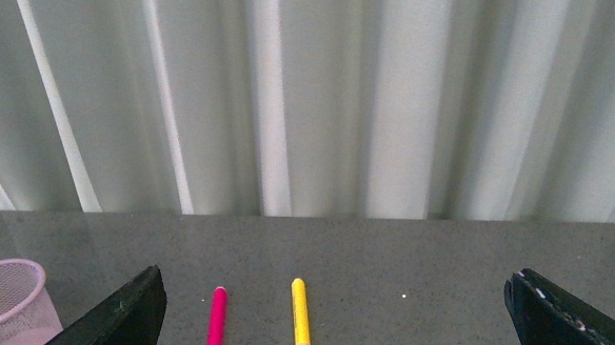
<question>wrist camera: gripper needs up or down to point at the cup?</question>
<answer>down</answer>
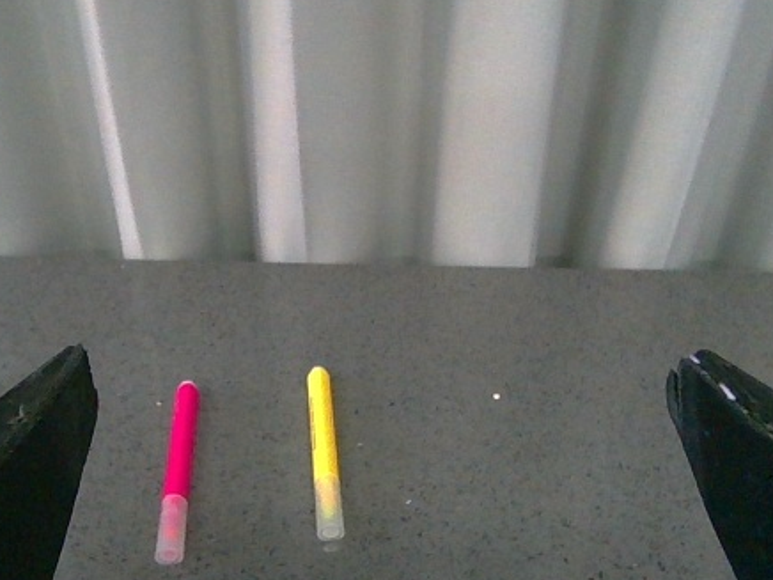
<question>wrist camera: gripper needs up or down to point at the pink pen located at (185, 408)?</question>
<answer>down</answer>
